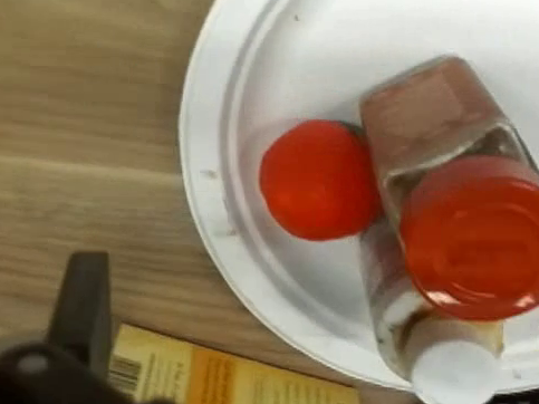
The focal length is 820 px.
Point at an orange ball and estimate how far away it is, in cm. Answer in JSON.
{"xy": [314, 173], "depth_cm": 28.9}
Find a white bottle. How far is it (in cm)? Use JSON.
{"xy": [438, 349], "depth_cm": 24.8}
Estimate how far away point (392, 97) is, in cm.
28.6
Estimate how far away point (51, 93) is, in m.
0.331
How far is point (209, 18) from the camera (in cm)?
29.2
